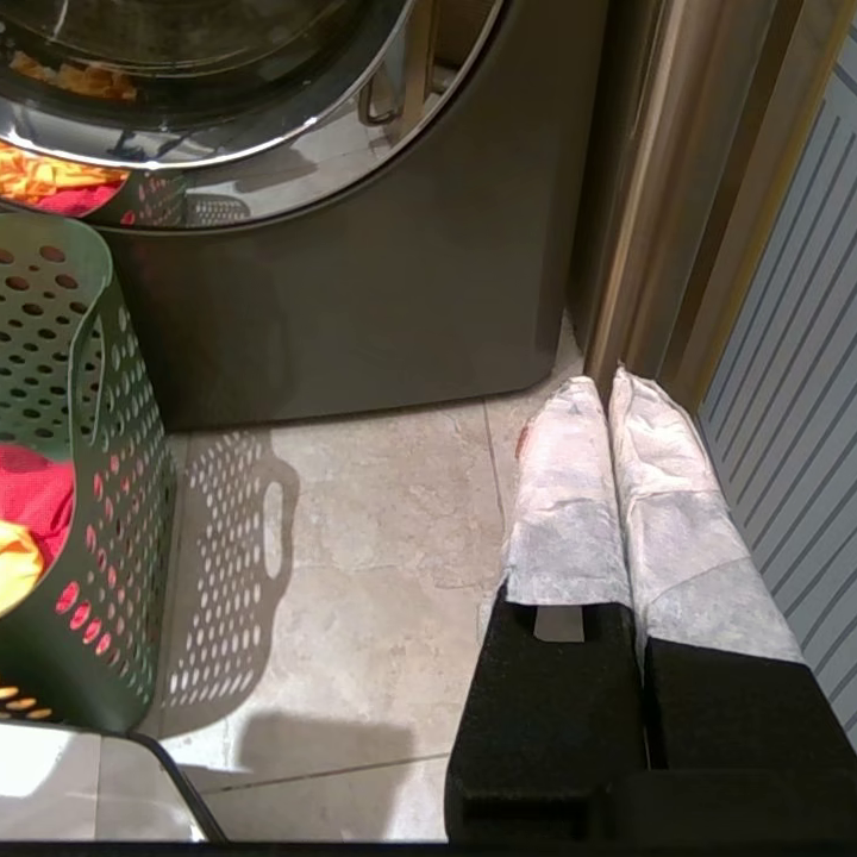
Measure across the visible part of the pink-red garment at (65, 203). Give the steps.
True span ~ 6.0 cm
Opposite edges: (37, 207), (110, 198)
Span in the image = sqrt((110 - 37)**2 + (207 - 198)**2) = 74 px
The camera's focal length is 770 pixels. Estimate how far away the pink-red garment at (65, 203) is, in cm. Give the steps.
Distance from the camera = focal length * true span / span in the image = 770 * 6.0 / 74 = 62.4 cm
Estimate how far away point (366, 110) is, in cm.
58.5
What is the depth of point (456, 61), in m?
0.573
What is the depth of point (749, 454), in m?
0.332
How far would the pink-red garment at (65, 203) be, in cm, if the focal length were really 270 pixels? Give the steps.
Distance from the camera = focal length * true span / span in the image = 270 * 6.0 / 74 = 21.9 cm
